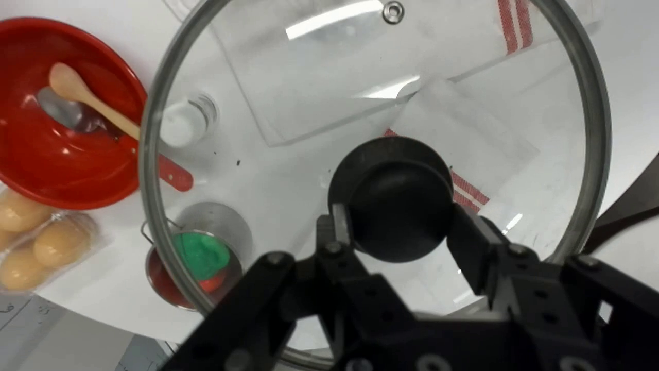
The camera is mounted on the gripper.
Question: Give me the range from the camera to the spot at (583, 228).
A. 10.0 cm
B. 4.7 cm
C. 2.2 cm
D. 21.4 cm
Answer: D

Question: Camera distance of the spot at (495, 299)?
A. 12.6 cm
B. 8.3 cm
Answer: A

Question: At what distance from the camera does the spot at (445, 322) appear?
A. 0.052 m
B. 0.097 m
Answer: B

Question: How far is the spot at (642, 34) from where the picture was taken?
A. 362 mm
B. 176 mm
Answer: A

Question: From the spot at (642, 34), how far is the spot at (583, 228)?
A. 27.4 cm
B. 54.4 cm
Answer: A

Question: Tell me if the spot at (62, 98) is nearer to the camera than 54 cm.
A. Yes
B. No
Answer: A

